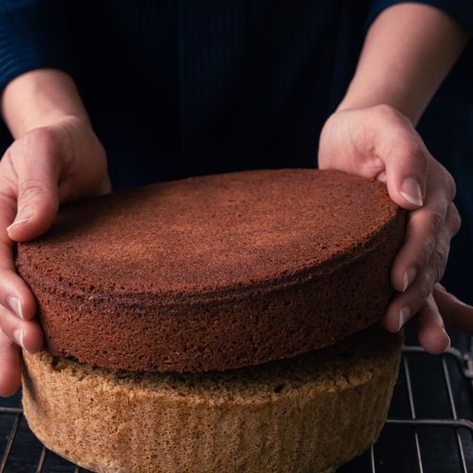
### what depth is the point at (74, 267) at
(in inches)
I'd estimate 27.0 in.

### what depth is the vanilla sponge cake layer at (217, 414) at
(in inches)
I'd estimate 27.3 in.

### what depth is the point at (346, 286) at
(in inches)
I'd estimate 27.1 in.

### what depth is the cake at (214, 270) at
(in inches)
I'd estimate 26.5 in.

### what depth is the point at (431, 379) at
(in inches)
I'd estimate 33.3 in.

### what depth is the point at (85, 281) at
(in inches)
I'd estimate 26.6 in.

